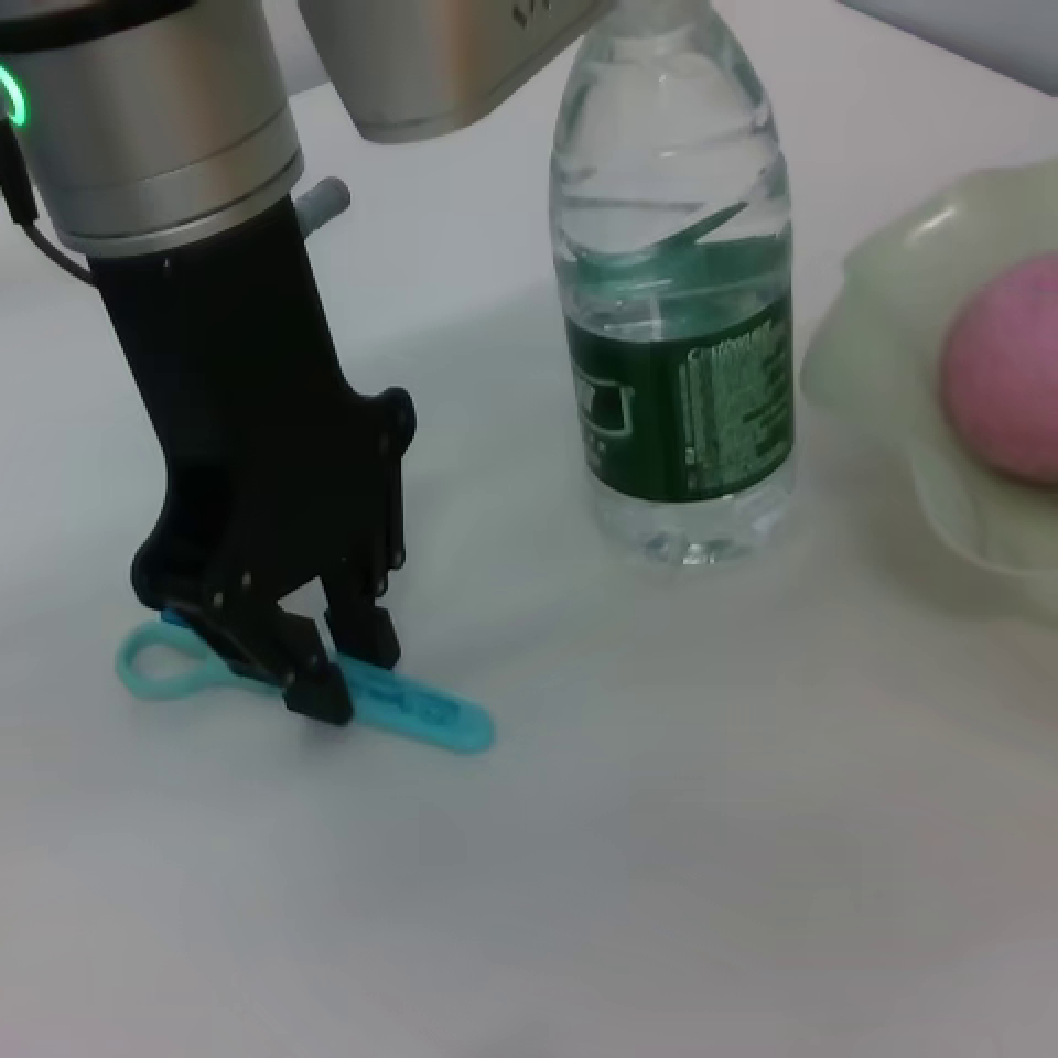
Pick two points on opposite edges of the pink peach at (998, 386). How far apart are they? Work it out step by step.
Physical size: about 5.3 cm
Opposite edges: (998, 276), (998, 470)
Size in pixels = 470 - 276 = 194 px
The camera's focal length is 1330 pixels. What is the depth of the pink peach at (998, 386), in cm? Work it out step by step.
Depth = focal length * physical size / size in pixels = 1330 * 5.3 / 194 = 36.3 cm
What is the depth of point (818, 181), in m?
0.538
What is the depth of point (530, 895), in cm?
31.7
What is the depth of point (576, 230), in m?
0.333
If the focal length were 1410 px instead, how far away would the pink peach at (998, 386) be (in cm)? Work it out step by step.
Depth = focal length * physical size / size in pixels = 1410 * 5.3 / 194 = 38.5 cm
